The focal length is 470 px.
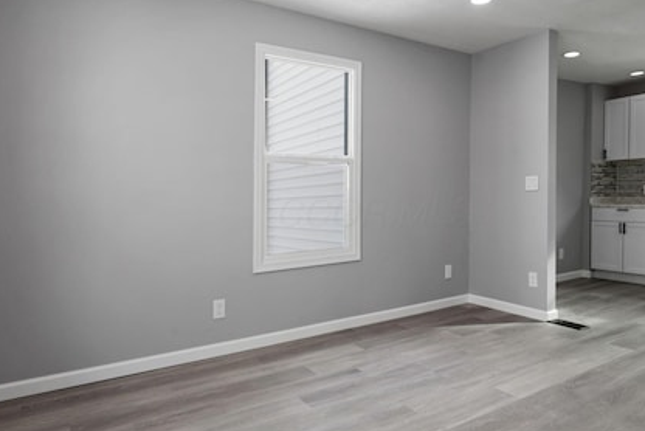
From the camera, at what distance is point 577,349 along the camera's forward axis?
310cm

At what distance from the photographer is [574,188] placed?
18.9 feet

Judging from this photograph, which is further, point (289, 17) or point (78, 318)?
point (289, 17)

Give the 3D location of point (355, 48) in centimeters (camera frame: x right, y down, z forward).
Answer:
(29, -139, 387)

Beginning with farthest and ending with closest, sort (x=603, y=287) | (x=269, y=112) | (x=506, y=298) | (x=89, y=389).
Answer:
1. (x=603, y=287)
2. (x=506, y=298)
3. (x=269, y=112)
4. (x=89, y=389)

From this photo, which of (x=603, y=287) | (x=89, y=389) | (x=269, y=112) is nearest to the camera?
(x=89, y=389)

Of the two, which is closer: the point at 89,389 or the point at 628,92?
the point at 89,389

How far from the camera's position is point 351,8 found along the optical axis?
3502mm

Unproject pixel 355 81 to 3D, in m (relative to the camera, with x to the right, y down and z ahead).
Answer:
(0.29, -1.11, 3.85)

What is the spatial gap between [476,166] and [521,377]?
234cm

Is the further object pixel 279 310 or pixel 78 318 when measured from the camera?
pixel 279 310

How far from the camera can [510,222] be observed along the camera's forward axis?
13.6 feet

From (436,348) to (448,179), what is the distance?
1.78 m

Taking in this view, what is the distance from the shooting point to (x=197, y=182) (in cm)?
322

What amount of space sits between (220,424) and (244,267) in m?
1.24

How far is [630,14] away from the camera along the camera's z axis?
11.3 ft

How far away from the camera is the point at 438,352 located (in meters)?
3.19

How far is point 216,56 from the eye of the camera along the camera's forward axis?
3260 mm

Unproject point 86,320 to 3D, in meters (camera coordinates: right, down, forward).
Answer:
(-1.36, 0.61, 2.92)

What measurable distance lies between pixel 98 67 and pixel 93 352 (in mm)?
1683

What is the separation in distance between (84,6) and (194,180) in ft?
3.82

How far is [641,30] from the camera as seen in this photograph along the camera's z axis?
3.75 m

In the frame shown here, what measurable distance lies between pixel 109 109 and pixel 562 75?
4908mm
